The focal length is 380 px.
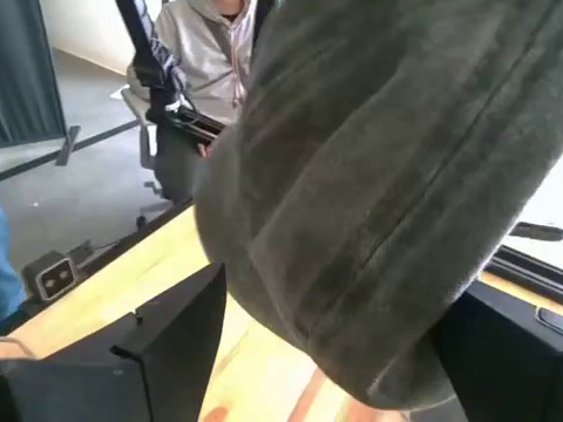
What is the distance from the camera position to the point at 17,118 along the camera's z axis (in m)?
2.066

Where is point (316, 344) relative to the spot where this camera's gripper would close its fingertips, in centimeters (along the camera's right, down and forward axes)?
(-0.4, 1.5, -1.5)

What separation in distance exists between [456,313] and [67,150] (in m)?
2.537

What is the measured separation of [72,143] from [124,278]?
2114mm

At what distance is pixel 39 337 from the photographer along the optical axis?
0.442 meters

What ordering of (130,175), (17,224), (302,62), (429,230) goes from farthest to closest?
(130,175)
(17,224)
(302,62)
(429,230)

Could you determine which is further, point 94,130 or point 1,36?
point 94,130

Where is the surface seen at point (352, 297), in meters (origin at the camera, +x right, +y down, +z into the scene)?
(0.017, 0.020, 0.088)

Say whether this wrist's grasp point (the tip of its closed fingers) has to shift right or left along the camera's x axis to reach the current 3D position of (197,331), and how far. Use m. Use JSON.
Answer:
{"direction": "left", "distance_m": 0.031}

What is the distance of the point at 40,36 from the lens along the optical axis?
191.2 cm

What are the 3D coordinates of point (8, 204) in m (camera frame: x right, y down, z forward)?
(-1.300, -0.031, 1.815)

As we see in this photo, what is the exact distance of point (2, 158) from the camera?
2071 mm

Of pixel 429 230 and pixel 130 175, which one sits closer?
pixel 429 230

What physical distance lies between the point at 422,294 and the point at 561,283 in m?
0.725

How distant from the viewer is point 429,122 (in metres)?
0.081

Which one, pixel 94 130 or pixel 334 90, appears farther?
pixel 94 130

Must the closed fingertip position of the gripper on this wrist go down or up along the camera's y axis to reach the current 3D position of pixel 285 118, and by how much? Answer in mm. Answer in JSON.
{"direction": "up", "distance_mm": 43}

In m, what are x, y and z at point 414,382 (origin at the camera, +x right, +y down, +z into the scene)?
(0.034, 0.044, 0.095)

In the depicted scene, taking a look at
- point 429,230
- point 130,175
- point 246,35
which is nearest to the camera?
point 429,230

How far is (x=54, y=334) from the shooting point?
1.464 feet

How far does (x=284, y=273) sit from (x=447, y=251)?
0.134 feet

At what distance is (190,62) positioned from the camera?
1344 mm

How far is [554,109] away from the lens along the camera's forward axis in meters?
0.072

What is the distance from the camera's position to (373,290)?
0.282 ft

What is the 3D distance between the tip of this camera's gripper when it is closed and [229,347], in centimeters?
39.8

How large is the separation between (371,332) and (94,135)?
2698mm

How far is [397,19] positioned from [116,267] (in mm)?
537
